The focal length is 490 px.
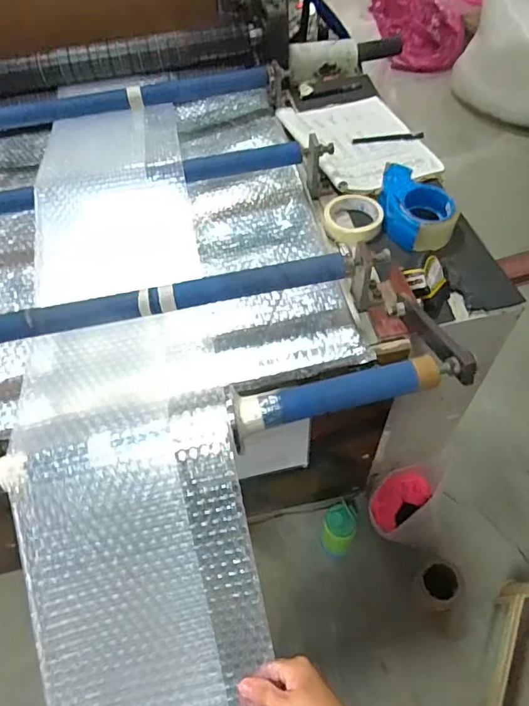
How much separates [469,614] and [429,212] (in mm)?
945

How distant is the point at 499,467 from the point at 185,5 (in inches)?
53.93

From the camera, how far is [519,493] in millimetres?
1359

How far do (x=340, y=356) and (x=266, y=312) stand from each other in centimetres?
12.5

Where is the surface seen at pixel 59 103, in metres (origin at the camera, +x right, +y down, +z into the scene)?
(-0.428, -0.522, 1.032)

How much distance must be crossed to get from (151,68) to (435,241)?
2.299 feet

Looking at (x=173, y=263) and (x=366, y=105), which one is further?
(x=366, y=105)

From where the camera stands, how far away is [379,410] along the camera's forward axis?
2.783ft

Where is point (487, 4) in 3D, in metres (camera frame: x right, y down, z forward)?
(0.942, -1.475, 2.088)

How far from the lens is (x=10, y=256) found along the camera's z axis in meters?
0.84

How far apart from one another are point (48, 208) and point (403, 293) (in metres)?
0.54

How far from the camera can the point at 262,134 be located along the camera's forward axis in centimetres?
96.8

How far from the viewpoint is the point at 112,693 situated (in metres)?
0.50

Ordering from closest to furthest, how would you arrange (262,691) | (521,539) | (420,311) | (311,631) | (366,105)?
(262,691) < (420,311) < (366,105) < (311,631) < (521,539)

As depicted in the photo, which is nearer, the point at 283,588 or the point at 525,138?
the point at 283,588

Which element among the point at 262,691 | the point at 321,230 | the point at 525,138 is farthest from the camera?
the point at 525,138

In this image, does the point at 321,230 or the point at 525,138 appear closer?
the point at 321,230

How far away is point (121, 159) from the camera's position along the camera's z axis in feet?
2.65

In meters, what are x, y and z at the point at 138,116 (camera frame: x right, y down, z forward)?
(-0.237, -0.445, 0.931)

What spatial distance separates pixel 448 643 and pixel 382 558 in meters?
0.23

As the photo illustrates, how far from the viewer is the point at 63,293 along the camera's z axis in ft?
2.22

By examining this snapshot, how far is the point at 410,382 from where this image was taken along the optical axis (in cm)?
53.9

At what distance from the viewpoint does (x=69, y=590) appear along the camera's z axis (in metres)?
0.50
